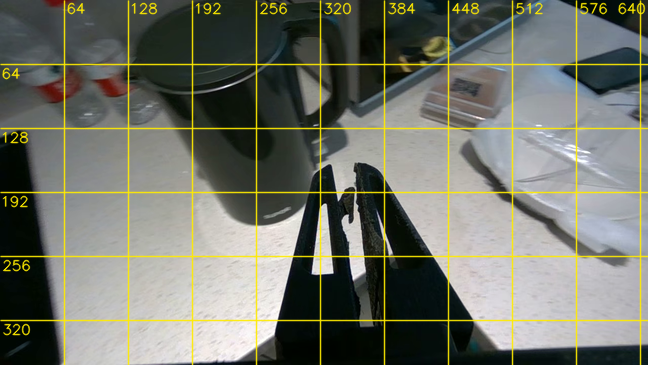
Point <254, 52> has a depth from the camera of 24.6 cm.
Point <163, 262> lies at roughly 39.4 cm from the camera.
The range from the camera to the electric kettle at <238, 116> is 26.3 cm.
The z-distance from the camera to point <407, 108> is 51.1 cm.
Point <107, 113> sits 54.2 cm from the camera.
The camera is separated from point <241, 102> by 25.4 cm.
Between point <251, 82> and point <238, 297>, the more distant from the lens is point <238, 297>.
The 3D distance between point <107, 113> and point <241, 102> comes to 42.2 cm.
